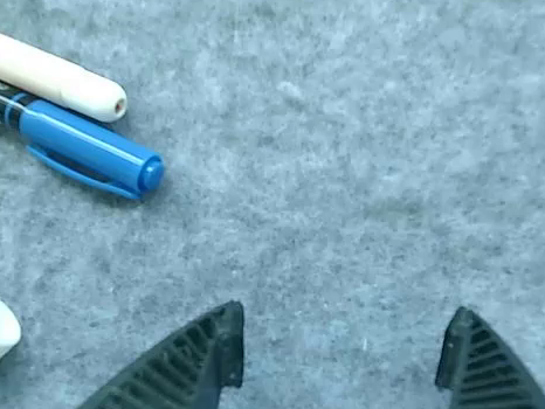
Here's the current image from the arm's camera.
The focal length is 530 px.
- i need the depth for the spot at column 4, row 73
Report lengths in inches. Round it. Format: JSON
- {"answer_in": 6}
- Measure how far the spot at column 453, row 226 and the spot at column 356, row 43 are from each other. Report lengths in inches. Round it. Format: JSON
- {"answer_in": 2}
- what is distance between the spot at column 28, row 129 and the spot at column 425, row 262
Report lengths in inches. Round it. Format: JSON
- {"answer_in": 4}
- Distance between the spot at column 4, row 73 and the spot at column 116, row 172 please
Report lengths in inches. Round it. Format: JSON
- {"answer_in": 2}
